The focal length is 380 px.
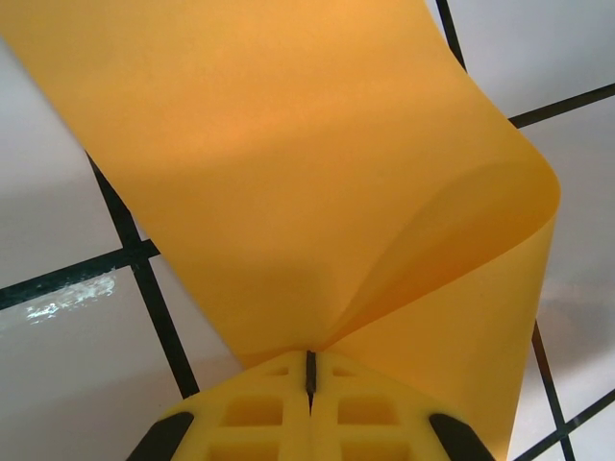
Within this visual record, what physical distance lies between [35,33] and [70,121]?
0.061 ft

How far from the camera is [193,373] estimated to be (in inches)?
3.45

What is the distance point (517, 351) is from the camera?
4.43 inches

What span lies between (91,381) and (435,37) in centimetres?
12.4

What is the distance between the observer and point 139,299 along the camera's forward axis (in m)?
0.08

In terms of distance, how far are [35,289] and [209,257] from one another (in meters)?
0.04

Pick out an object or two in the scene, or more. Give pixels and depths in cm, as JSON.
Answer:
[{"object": "worktop", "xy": [58, 385], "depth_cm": 7.9}, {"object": "paper sheet", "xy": [289, 163], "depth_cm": 9.4}]

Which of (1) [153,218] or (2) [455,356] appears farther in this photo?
(2) [455,356]

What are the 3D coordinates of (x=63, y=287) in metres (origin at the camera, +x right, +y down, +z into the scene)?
(-0.051, 0.012, 0.079)

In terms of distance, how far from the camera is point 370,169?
0.330 ft

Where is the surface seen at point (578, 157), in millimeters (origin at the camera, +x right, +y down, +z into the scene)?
(92, -25, 126)

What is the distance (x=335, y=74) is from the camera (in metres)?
0.10

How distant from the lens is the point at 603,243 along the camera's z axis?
0.426 ft

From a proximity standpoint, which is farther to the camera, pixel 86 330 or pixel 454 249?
pixel 454 249

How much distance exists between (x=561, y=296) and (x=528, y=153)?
1.90 inches

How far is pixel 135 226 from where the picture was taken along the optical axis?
8.4 centimetres

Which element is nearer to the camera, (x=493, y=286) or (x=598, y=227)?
(x=493, y=286)

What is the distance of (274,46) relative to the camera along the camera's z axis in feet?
0.31
